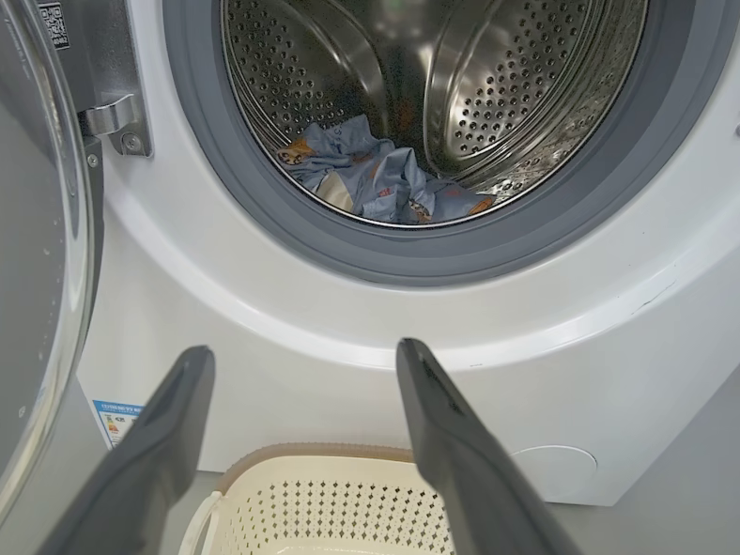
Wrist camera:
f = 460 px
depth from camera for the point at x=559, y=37 53.5 cm.
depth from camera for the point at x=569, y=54 53.6 cm.
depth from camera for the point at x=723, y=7 25.0 cm.
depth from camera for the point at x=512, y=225 34.6 cm.
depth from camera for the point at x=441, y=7 54.5 cm.
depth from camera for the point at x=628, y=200 32.3 cm.
